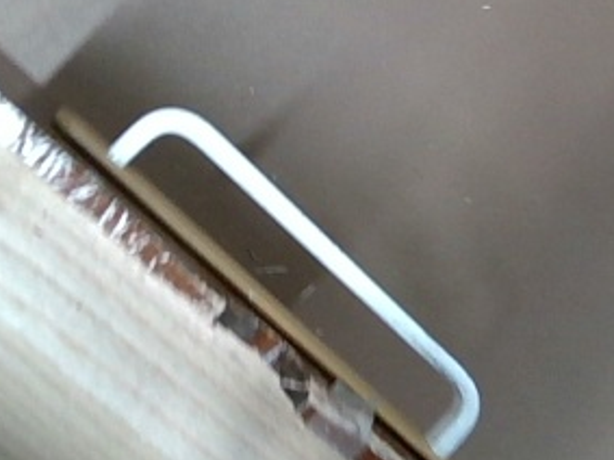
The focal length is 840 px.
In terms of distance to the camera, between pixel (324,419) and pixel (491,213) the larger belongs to pixel (491,213).
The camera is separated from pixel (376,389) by 18 in.
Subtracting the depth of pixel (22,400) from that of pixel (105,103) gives 5 in.
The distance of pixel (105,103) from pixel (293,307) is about 6 in.
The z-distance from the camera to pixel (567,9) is 17 in.
